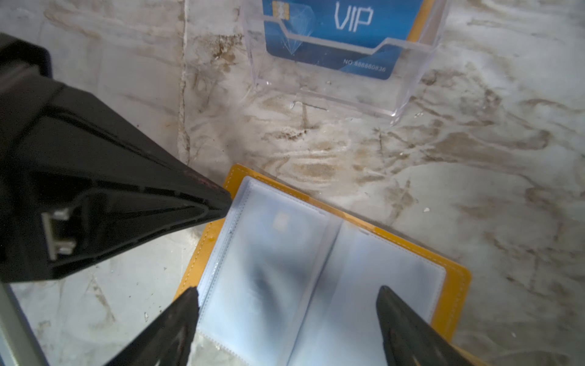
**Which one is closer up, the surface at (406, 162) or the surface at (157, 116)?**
The surface at (406, 162).

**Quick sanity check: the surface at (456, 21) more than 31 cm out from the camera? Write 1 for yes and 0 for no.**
0

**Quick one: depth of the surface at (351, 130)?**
Roughly 14.1 cm.

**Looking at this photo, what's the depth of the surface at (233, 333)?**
Roughly 12.4 cm.

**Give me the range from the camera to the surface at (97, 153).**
Roughly 7.3 cm.

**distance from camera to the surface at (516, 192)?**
Roughly 12.3 cm.

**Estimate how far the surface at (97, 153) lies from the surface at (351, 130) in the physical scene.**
Roughly 13.3 cm.

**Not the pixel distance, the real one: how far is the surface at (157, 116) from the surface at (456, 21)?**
Roughly 22.9 cm.

